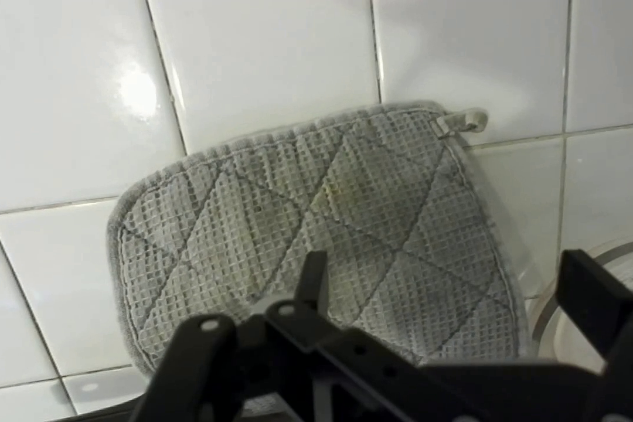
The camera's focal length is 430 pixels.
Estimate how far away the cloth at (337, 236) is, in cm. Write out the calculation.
Physical size ≈ 19.3 cm
Endpoints: (108, 250), (496, 228)
Size in pixels = √((496 − 108)² + (250 − 228)²) = 389 px
Distance = focal length × physical size ÷ size in pixels = 430 × 19.3 ÷ 389 = 21.3 cm
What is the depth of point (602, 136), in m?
0.266
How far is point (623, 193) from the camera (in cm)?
28.2
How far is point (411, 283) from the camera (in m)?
0.209
